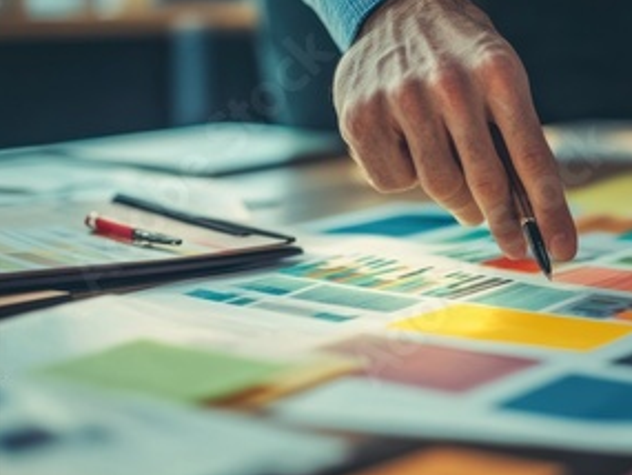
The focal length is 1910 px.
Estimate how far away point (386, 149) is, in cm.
88.2
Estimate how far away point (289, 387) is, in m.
0.70
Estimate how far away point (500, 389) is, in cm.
69.9
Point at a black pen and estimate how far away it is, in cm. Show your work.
Pixel: (522, 205)
Opposite edges: (491, 123), (551, 280)
Span in the image = sqrt((551 - 491)^2 + (280 - 123)^2) = 168 px
True span ≈ 7.5 cm
Distance from the camera = focal length * true span / span in the image = 1910 * 7.5 / 168 = 85.3 cm
